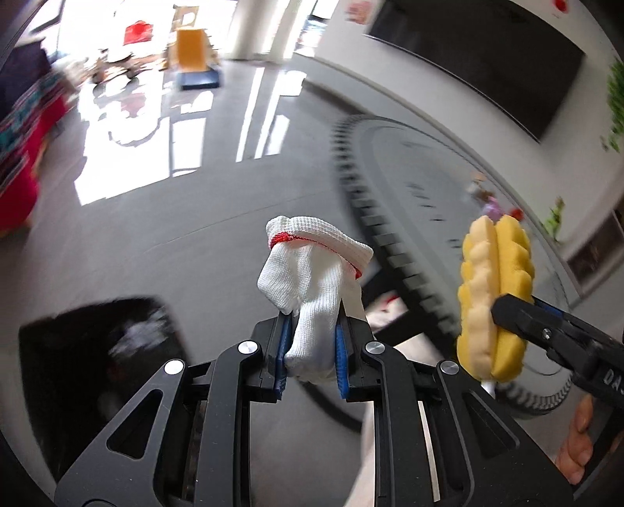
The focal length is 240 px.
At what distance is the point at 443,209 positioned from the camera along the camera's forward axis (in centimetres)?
32.4

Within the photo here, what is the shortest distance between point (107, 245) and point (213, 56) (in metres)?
2.651

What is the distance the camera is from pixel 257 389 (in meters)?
0.064

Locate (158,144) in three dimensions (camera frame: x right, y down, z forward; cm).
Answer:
(-70.5, -47.7, 85.7)

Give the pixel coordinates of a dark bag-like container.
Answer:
(105, 370)

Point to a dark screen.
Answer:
(479, 58)

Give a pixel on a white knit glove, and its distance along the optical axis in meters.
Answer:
(312, 281), 0.105 meters

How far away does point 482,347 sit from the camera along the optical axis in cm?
10.2

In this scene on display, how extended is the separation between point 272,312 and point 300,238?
0.510m

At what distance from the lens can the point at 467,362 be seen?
0.110m

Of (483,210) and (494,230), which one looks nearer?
(494,230)

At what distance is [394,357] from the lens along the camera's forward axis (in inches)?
2.82

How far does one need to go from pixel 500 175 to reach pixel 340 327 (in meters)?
1.795

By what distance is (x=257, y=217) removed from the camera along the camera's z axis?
774 mm

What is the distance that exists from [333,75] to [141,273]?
6.616 ft

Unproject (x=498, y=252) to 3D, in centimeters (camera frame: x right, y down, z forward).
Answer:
(12.1, 0.2, 12.4)

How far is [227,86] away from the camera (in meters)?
1.570

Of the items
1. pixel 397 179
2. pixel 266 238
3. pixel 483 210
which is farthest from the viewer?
pixel 266 238

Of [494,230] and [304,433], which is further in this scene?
[304,433]

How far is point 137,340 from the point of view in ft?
0.746
